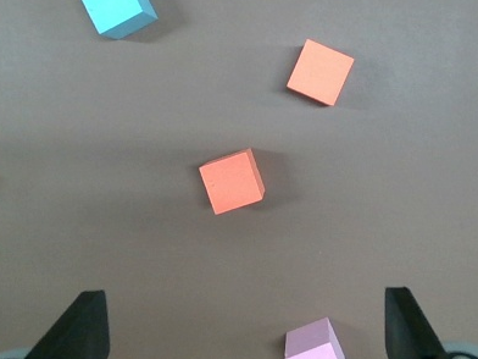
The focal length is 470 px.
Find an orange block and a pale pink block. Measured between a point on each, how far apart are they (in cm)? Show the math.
Orange block: at (320, 72), depth ≈ 54.0 cm
Pale pink block: at (315, 358), depth ≈ 55.7 cm
Gap in the image plane ≈ 33.7 cm
Depth gap = 55.7 - 54.0 = 1.7 cm
Total distance = √(gap in the image plane² + depth gap²) = √(33.7² + 1.7²) = 33.7 cm
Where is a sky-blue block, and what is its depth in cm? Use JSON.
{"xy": [117, 4], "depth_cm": 54.6}
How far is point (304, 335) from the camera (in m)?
0.597
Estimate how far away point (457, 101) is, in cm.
59.6
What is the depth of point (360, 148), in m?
0.604
